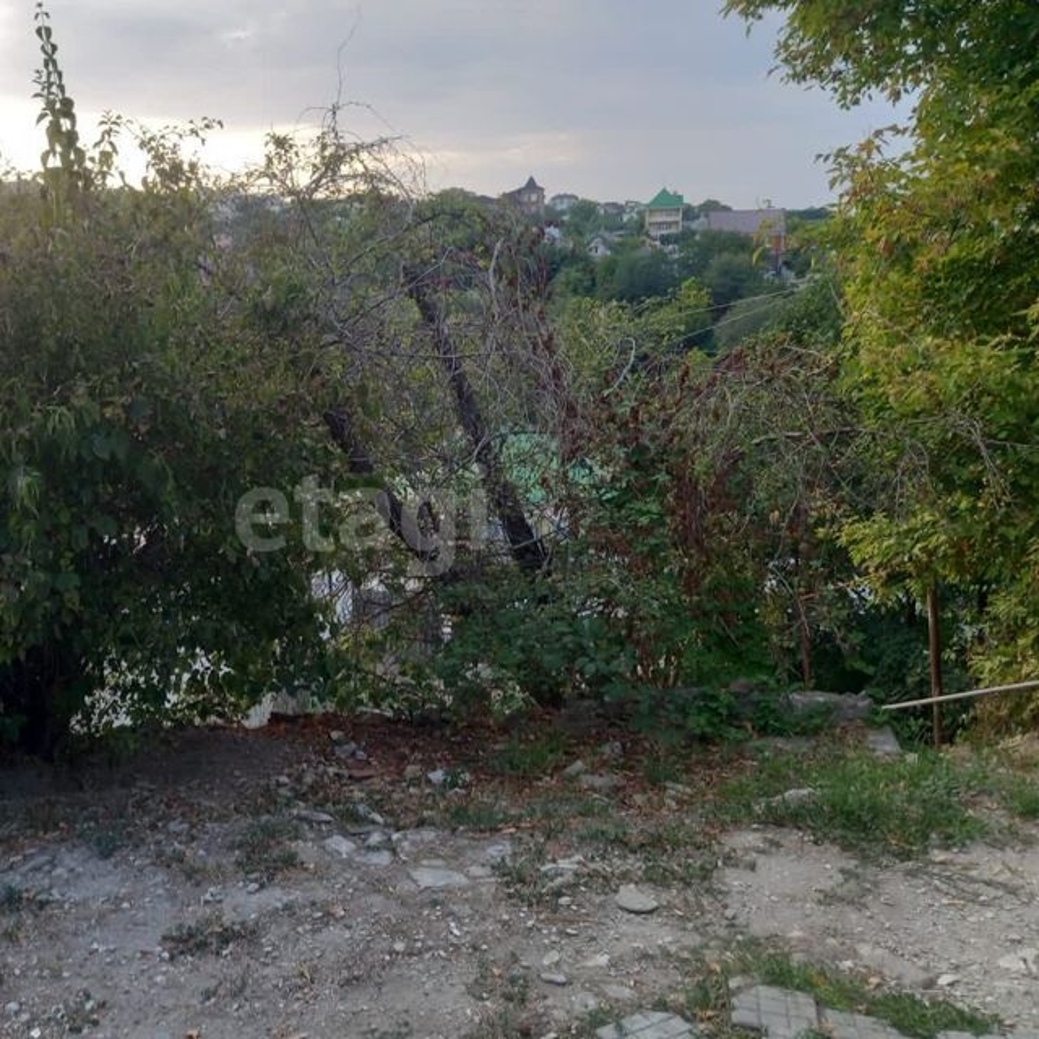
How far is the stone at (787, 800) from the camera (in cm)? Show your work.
Edge pixels: (757, 805), (818, 793)
Physical size ≈ 28.1 cm
Size in pixels = √((818 − 757)² + (805 − 793)²) = 62 px
Focal length ≈ 1120 px
Depth = focal length × physical size ÷ size in pixels = 1120 × 28.1 ÷ 62 = 507.6 cm
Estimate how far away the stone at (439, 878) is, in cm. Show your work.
Edge pixels: (410, 876), (468, 880)
Physical size ≈ 22.8 cm
Size in pixels = √((468 − 410)² + (880 − 876)²) = 58 px
Depth = focal length × physical size ÷ size in pixels = 1120 × 22.8 ÷ 58 = 440.3 cm
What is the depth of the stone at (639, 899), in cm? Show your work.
Edge pixels: (615, 892), (657, 909)
Physical size ≈ 16.8 cm
Size in pixels = √((657 − 615)² + (909 − 892)²) = 45 px
Depth = focal length × physical size ÷ size in pixels = 1120 × 16.8 ÷ 45 = 418.1 cm
